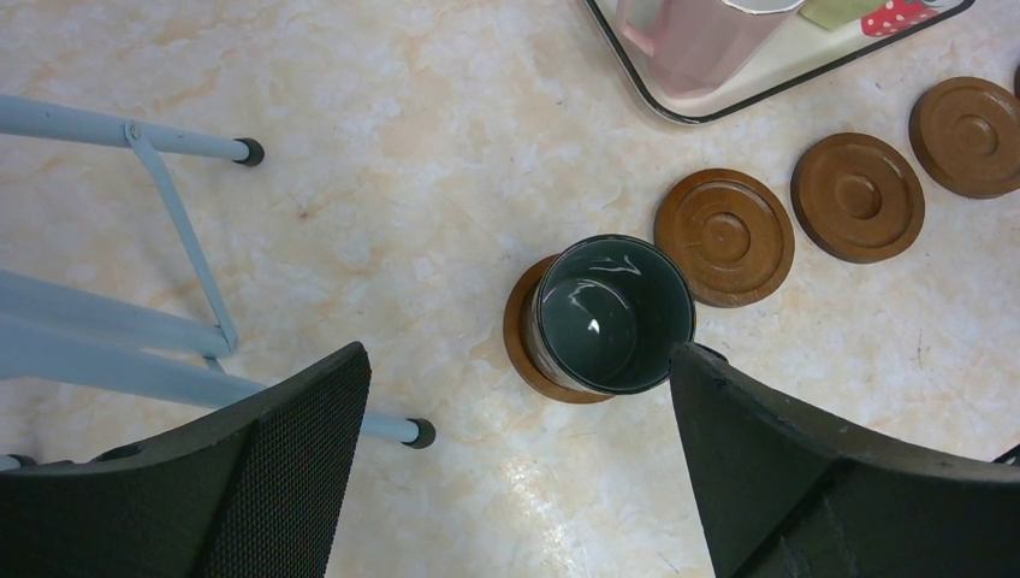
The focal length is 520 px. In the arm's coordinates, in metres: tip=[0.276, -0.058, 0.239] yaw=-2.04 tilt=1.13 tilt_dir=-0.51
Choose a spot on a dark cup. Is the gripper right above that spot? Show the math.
Dark cup: pixel (610, 319)
Where the gripper would land: (494, 397)
Error right in the picture ≈ 0.082 m
Error up in the picture ≈ 0.055 m
Picture right, in the arm's axes = (cos(yaw), sin(yaw)) = (cos(-2.04), sin(-2.04)) = (-0.452, -0.892)
Picture up, in the arm's axes = (-sin(yaw), cos(yaw)) = (0.892, -0.452)
Move = error right × picture right + error up × picture up = 0.082 × (-0.452, -0.892) + 0.055 × (0.892, -0.452) = (0.012, -0.098) m
Target = tip + move = (0.276, -0.058) + (0.012, -0.098) = (0.288, -0.156) m
Length of the move = √(0.012² + (-0.098)²) = 0.099 m
Lined up (within 0.02 m)? 0.099 ≥ 0.02, so no
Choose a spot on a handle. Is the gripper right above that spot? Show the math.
Handle: pixel (646, 45)
Where the gripper would land: (494, 397)
Error right in the picture ≈ 0.106 m
Error up in the picture ≈ 0.252 m
Picture right, in the arm's axes = (cos(yaw), sin(yaw)) = (cos(-2.04), sin(-2.04)) = (-0.452, -0.892)
Picture up, in the arm's axes = (-sin(yaw), cos(yaw)) = (0.892, -0.452)
Move = error right × picture right + error up × picture up = 0.106 × (-0.452, -0.892) + 0.252 × (0.892, -0.452) = (0.177, -0.208) m
Target = tip + move = (0.276, -0.058) + (0.177, -0.208) = (0.453, -0.266) m
Length of the move = √(0.177² + (-0.208)²) = 0.273 m
Lined up (within 0.02 m)? 0.273 ≥ 0.02, so no
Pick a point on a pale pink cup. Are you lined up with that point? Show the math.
Pale pink cup: pixel (706, 35)
Where the gripper would land: (494, 397)
Error right in the picture ≈ 0.135 m
Error up in the picture ≈ 0.231 m
Picture right, in the arm's axes = (cos(yaw), sin(yaw)) = (cos(-2.04), sin(-2.04)) = (-0.452, -0.892)
Picture up, in the arm's axes = (-sin(yaw), cos(yaw)) = (0.892, -0.452)
Move = error right × picture right + error up × picture up = 0.135 × (-0.452, -0.892) + 0.231 × (0.892, -0.452) = (0.145, -0.225) m
Target = tip + move = (0.276, -0.058) + (0.145, -0.225) = (0.421, -0.283) m
Length of the move = √(0.145² + (-0.225)²) = 0.268 m
Lined up (within 0.02 m)? 0.268 ≥ 0.02, so no
